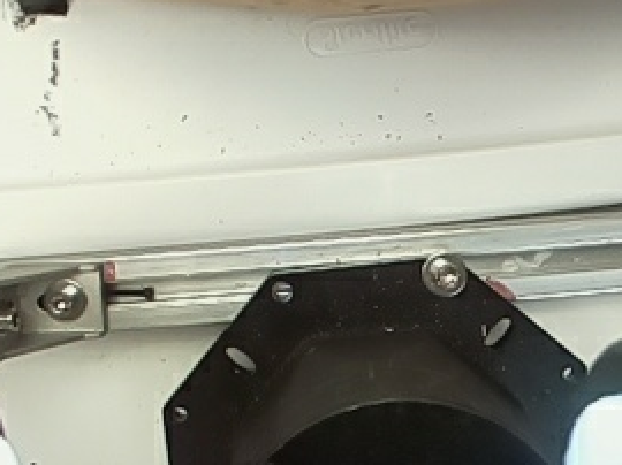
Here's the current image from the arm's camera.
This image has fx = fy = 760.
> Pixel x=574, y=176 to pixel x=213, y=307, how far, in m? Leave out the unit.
0.144
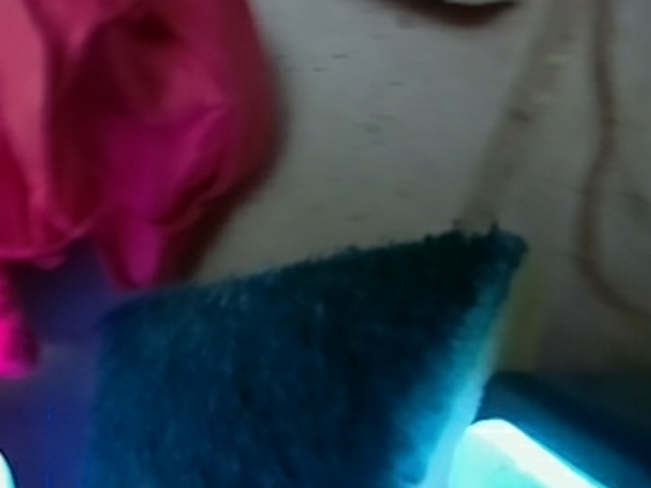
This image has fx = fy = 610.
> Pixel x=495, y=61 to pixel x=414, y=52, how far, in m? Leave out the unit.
0.011
